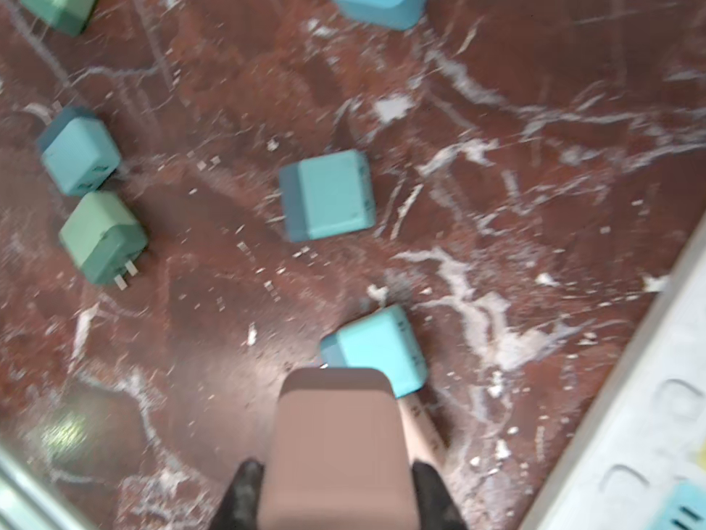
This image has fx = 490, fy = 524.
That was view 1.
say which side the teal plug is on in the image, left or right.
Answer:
left
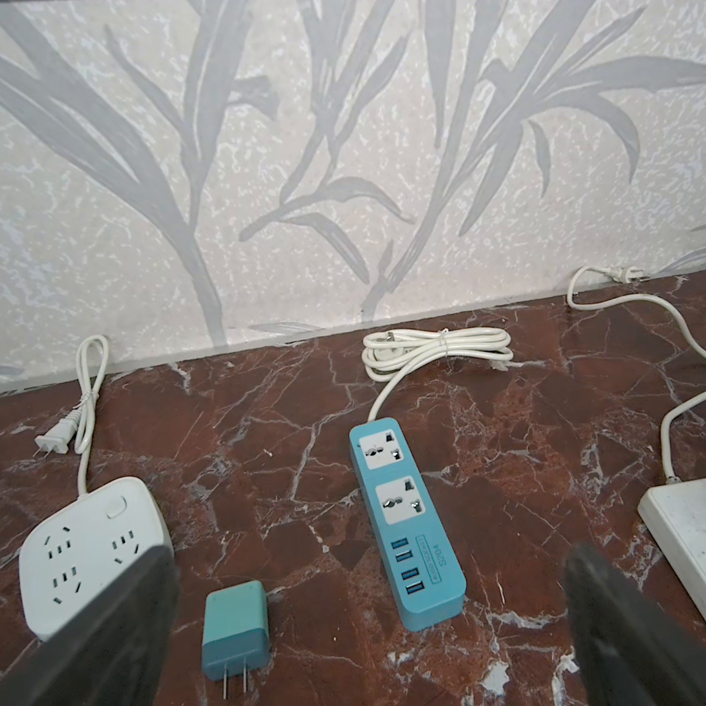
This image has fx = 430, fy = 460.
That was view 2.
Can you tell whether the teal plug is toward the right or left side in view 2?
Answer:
left
